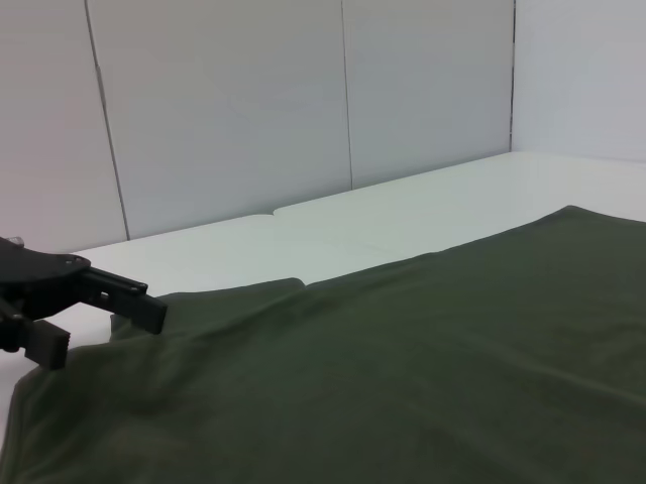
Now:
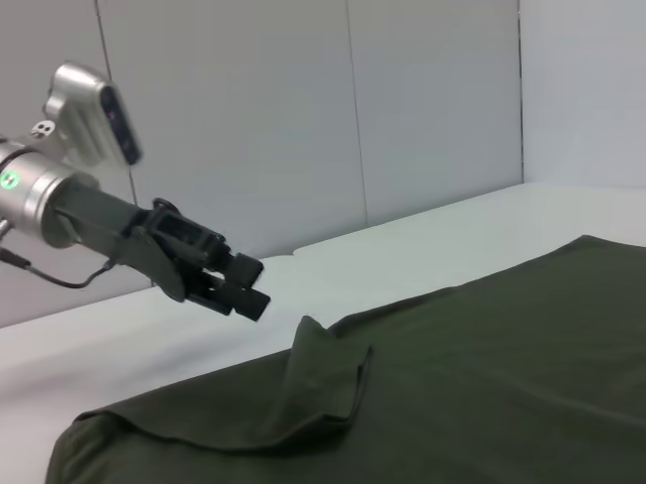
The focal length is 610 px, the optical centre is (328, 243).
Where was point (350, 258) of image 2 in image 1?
[331, 220]
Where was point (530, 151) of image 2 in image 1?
[519, 120]
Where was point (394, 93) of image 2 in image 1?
[383, 51]
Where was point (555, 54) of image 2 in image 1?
[550, 20]
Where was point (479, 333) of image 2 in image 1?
[459, 299]
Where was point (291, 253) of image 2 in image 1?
[271, 212]
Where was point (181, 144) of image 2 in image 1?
[159, 94]
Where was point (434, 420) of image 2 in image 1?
[408, 385]
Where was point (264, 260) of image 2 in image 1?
[243, 219]
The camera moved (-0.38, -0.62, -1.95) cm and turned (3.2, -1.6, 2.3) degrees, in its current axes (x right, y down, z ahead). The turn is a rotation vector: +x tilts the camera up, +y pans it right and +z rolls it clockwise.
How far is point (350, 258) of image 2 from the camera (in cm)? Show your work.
In image 1: (331, 220)
Lens distortion: small
Without the rotation = (331, 220) rotated by (-3.2, 1.6, -2.3) degrees = (348, 254)
Disparity in y = 254 − 258 = -4 px, too small to triangulate
Estimated depth ≈ 88.4 cm
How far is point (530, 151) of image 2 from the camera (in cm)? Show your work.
In image 1: (519, 120)
Lens distortion: small
Without the rotation = (519, 120) rotated by (-3.2, 1.6, -2.3) degrees = (531, 146)
Disparity in y = 146 − 151 = -5 px, too small to triangulate
Estimated depth ≈ 122.2 cm
